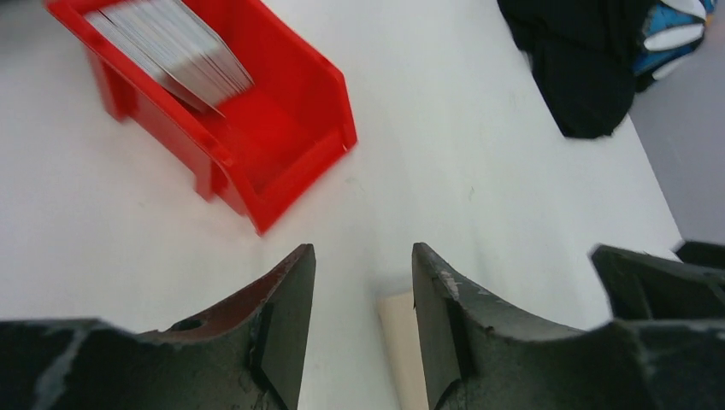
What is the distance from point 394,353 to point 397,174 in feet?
0.532

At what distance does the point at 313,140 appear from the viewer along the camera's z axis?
0.328 m

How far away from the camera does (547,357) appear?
0.043 meters

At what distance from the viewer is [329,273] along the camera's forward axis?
0.294 metres

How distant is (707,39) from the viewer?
57.8 cm

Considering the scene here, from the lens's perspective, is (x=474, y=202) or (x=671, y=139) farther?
(x=671, y=139)

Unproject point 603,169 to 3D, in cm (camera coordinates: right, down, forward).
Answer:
(32.3, -5.0, 50.4)

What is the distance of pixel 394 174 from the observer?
35.8cm

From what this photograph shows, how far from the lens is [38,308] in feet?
0.709

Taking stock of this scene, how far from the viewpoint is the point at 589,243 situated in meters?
0.434

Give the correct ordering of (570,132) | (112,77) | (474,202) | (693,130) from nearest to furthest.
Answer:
(112,77)
(474,202)
(570,132)
(693,130)

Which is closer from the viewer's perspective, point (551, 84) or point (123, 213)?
point (123, 213)

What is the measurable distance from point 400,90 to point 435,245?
177 millimetres

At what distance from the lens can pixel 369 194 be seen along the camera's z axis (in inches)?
13.33

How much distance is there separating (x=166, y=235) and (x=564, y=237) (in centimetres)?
40.1

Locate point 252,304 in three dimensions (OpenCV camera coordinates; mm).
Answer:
(-27, 23, 85)

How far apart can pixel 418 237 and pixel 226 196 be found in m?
0.170

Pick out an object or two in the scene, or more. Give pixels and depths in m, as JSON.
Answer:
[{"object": "thin grey-white credit cards", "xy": [174, 47], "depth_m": 0.233}]
